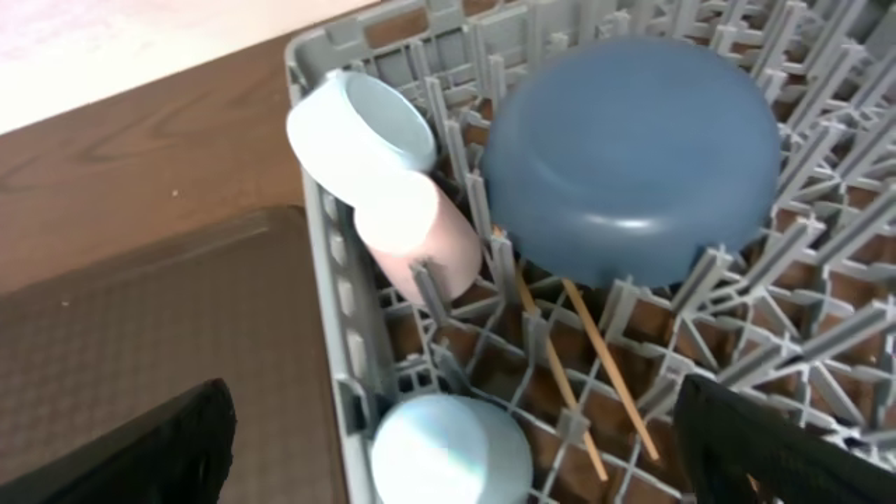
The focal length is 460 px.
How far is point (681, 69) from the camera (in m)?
0.29
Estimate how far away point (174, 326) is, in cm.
39.0
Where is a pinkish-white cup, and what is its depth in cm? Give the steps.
Location: (412, 224)
Edges: (383, 271), (457, 208)
Size in pixels = sqrt((457 - 383)^2 + (271 - 208)^2) = 97 px
Real size: about 6.3 cm
Depth = focal length * real size / size in pixels = 460 * 6.3 / 97 = 29.9 cm
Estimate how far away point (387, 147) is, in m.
0.31
